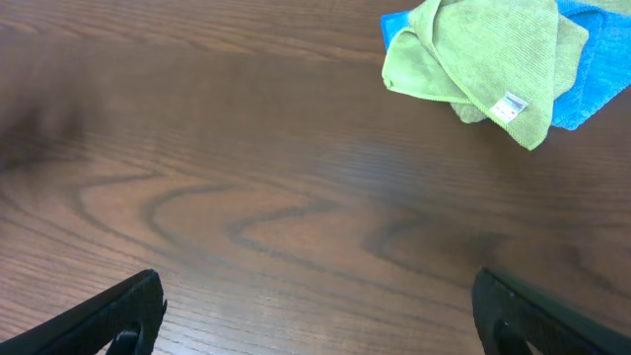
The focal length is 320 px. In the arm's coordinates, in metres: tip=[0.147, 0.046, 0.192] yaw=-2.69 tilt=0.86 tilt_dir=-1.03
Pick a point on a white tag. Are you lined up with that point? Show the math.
White tag: at (509, 105)
Spot straight below the gripper: (336, 313)
Offset right in the picture: about 0.169 m
Offset up in the picture: about 0.180 m
Picture right, in the arm's axes = (cos(yaw), sin(yaw)) = (cos(-2.69), sin(-2.69)) = (-0.900, -0.436)
Picture up, in the arm's axes = (-sin(yaw), cos(yaw)) = (0.436, -0.900)
Move = offset right * picture right + offset up * picture up = 0.169 * (-0.900, -0.436) + 0.180 * (0.436, -0.900) = (-0.074, -0.236) m
Goal = tip + move = (0.147, 0.046) + (-0.074, -0.236) = (0.073, -0.190) m
Distance to move = sqrt((-0.074)^2 + (-0.236)^2) = 0.247 m
Lined up (within 0.02 m)? 0.247 >= 0.02, so no
